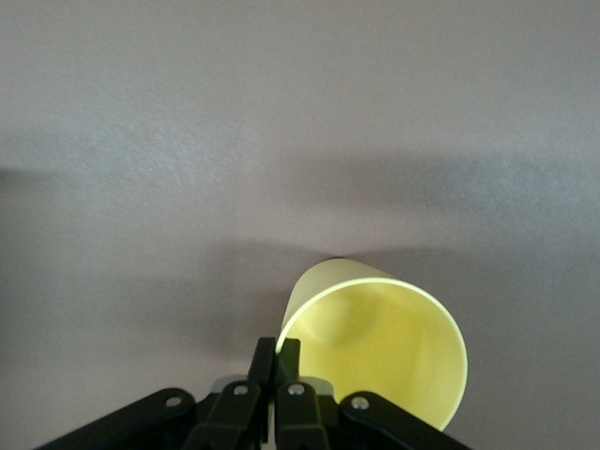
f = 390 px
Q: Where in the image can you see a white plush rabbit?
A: This photo doesn't show any white plush rabbit.
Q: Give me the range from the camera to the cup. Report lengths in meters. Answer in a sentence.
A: The photo places the cup at a depth of 0.215m.
